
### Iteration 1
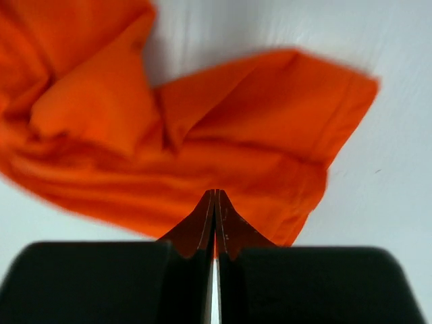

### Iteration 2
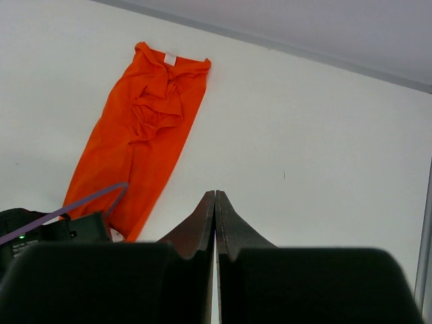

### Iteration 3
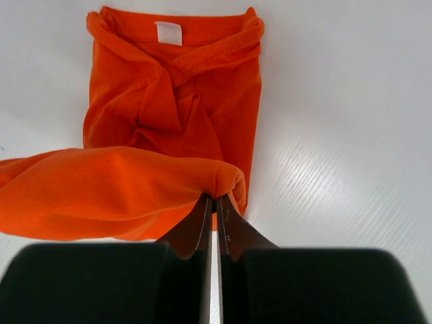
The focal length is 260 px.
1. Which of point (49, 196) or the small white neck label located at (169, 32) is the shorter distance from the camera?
Point (49, 196).
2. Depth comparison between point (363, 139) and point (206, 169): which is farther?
Point (363, 139).
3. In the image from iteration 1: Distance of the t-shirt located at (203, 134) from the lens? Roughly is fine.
Approx. 20 cm.
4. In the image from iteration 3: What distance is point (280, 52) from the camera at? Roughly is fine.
Approx. 29 cm.
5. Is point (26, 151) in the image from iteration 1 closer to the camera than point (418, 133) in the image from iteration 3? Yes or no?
Yes.
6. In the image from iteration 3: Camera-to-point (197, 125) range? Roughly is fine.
Approx. 31 cm.
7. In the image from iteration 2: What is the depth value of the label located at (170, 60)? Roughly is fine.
Approx. 65 cm.
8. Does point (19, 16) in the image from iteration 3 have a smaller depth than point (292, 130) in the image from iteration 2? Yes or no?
Yes.
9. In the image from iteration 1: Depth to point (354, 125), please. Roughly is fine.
Approx. 18 cm.
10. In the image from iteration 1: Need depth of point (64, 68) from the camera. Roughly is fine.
Approx. 19 cm.
